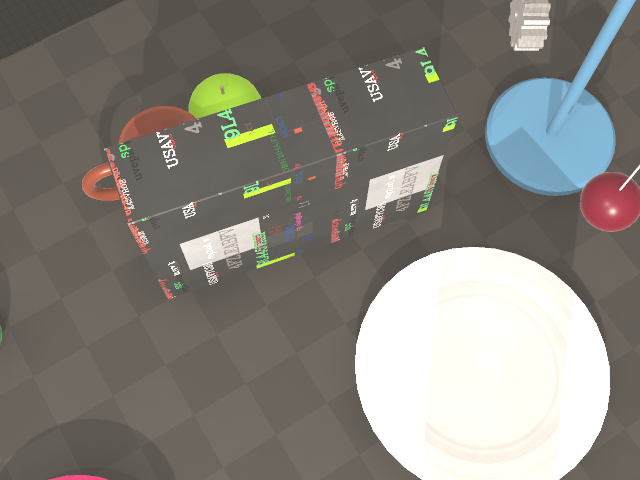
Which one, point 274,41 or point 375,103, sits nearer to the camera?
point 375,103

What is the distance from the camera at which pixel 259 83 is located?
0.738 m

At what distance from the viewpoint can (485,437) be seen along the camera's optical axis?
0.627 metres

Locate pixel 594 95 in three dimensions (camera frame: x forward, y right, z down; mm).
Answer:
(738, 242, -127)

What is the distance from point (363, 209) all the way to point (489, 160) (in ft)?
0.458

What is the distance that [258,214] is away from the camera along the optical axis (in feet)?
1.893

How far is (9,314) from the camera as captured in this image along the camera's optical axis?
0.661m

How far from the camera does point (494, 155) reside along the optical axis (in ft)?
2.307

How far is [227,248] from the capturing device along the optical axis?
24.15 inches

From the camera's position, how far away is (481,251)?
667 millimetres

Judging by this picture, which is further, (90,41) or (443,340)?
(90,41)

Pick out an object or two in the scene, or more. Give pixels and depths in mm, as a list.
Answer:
- gear [528, 23]: 492 mm
- plate [482, 369]: 645 mm

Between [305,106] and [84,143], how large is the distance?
254 millimetres

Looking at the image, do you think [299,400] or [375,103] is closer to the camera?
[375,103]

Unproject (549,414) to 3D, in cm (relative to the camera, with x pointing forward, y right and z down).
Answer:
(63.1, 17.3, 13.2)

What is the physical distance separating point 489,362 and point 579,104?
0.790 feet

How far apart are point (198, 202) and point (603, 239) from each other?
35.1 centimetres

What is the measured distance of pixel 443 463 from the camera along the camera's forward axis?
2.006ft
